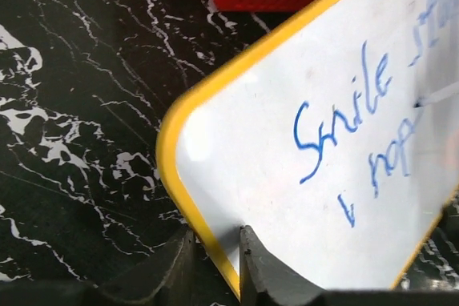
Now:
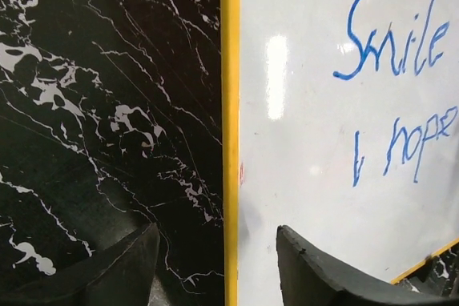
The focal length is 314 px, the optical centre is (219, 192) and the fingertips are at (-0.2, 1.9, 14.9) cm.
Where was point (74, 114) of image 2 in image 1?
[80, 166]
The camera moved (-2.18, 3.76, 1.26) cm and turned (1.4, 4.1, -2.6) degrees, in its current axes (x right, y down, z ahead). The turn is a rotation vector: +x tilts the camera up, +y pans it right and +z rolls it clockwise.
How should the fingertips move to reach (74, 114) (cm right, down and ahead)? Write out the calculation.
Match in image 1: (80, 166)
Lens distortion: small
With the camera's turn undone = (80, 166) rotated by (-1.4, -4.1, 2.6) degrees = (54, 166)
Parallax in y = 166 - 114 = 52 px
Pixels from centre = 166 - 192 = -26 px
Depth = (focal length × move down - pixels from centre × move ahead) / parallax = (314 × 3.76 - (-26) × 1.26) / 52 = (1180.64 - (-32.76)) / 52 = 1213.4 / 52 = 23.3 cm
Right of the camera = (x - centre x) × depth / focal length = (74 - 219) × 23.3 / 314 = -10.8 cm
Down from the camera = (y - centre y) × depth / focal length = (114 - 192) × 23.3 / 314 = -5.8 cm
From the fingertips = (right, down, depth) - fingertips = (-10.8, -5.8, 23.3) - (-0.2, 1.9, 14.9) = (-10.6, -7.7, 8.4) cm
Between the fingers? no
